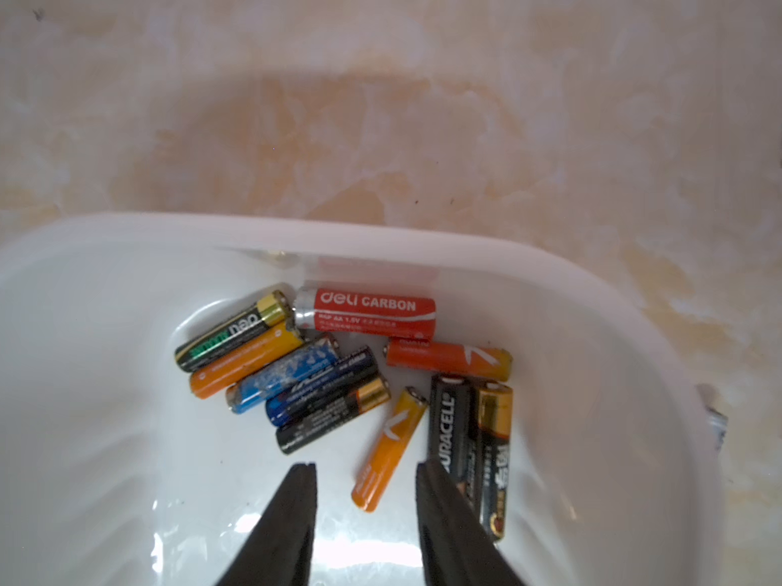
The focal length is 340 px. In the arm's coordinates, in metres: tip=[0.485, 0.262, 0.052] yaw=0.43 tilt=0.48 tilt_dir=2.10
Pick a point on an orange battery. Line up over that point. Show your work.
Orange battery: pixel (411, 407)
Going straight down, the gripper lands at: (368, 440)
Offset right in the image ≈ 0.015 m
Offset up in the image ≈ 0.014 m
Image right, in the arm's axes = (cos(yaw), sin(yaw)) = (cos(0.43), sin(0.43)) = (0.909, 0.417)
Image up, in the arm's axes = (-sin(yaw), cos(yaw)) = (-0.417, 0.909)
Move = offset right × image right + offset up × image up = 0.015 × (0.909, 0.417) + 0.014 × (-0.417, 0.909) = (0.008, 0.019) m
New position = tip + move = (0.485, 0.262) + (0.008, 0.019) = (0.493, 0.281) m
Distance to move = √(0.008² + 0.019²) = 0.021 m
Lined up before the move (within 0.02 m)? 0.021 ≥ 0.02, so no
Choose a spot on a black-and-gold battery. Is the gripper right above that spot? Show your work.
Black-and-gold battery: pixel (270, 310)
Going straight down, the gripper lands at: (368, 440)
Offset right in the image ≈ -0.035 m
Offset up in the image ≈ 0.046 m
Image right, in the arm's axes = (cos(yaw), sin(yaw)) = (cos(0.43), sin(0.43)) = (0.909, 0.417)
Image up, in the arm's axes = (-sin(yaw), cos(yaw)) = (-0.417, 0.909)
Move = offset right × image right + offset up × image up = -0.035 × (0.909, 0.417) + 0.046 × (-0.417, 0.909) = (-0.051, 0.027) m
New position = tip + move = (0.485, 0.262) + (-0.051, 0.027) = (0.434, 0.289) m
Distance to move = √((-0.051)² + 0.027²) = 0.058 m
Lined up (within 0.02 m)? 0.058 ≥ 0.02, so no
